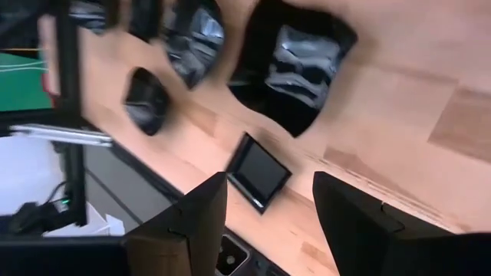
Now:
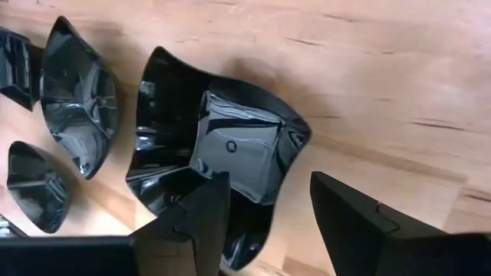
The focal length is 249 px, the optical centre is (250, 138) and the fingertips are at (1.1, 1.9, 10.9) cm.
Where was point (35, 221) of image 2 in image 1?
[143, 125]
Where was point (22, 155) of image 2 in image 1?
[141, 77]
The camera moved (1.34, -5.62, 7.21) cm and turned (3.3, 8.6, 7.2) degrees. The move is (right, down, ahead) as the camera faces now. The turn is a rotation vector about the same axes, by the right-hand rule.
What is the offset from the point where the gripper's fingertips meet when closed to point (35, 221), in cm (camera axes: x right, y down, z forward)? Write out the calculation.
In image 1: (143, 125)
Lens distortion: small
Without the rotation = (143, 125) rotated by (-3.3, -8.6, -7.2) degrees = (95, 156)
Parallax in y = 156 - 221 = -65 px
Pixels from centre = 156 - 138 = 18 px
Depth = (focal length · move down - pixels from centre · move ahead) / parallax = (249 · (-5.62) - 18 · 7.21) / (-65) = (-1399.38 - 129.78) / (-65) = -1529.16 / (-65) = 23.5 cm
Right of the camera ≈ -20.5 cm
Down from the camera ≈ 8.0 cm
Offset = (right, down, depth) - fingertips = (-20.5, 8.0, 23.5) - (1.1, 1.9, 10.9) = (-21.6, 6.1, 12.6) cm
Is that point where the fingertips would close? no
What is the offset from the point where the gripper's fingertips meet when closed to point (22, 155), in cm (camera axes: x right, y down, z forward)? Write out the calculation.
In image 1: (141, 77)
Lens distortion: small
Without the rotation = (141, 77) rotated by (-3.3, -8.6, -7.2) degrees = (88, 105)
Parallax in x = 88 - 22 = 66 px
Pixels from centre = 88 - 250 = -162 px
Depth = (focal length · move right - pixels from centre · move ahead) / parallax = (249 · 1.34 - (-162) · 7.21) / 66 = (333.66 - (-1168.02)) / 66 = 1501.68 / 66 = 22.8 cm
Right of the camera ≈ -21.1 cm
Down from the camera ≈ 1.6 cm
Offset = (right, down, depth) - fingertips = (-21.1, 1.6, 22.8) - (1.1, 1.9, 10.9) = (-22.2, -0.3, 11.9) cm
Is that point where the fingertips would close? no
